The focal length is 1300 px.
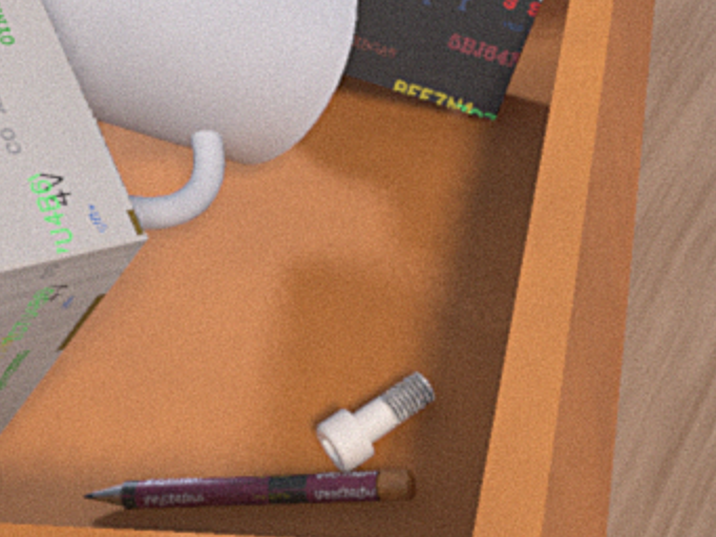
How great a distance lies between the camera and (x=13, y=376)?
1.013 feet

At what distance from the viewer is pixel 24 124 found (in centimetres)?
26.2

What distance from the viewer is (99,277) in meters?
0.273

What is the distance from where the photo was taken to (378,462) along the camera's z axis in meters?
0.373

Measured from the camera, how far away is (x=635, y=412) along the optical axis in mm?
369

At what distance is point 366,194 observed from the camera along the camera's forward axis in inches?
18.37

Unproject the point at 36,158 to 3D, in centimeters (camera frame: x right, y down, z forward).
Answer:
(-6.4, -2.2, 26.0)

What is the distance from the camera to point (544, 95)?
1.596ft

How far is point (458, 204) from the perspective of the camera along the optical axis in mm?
450

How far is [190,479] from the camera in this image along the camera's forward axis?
14.73 inches
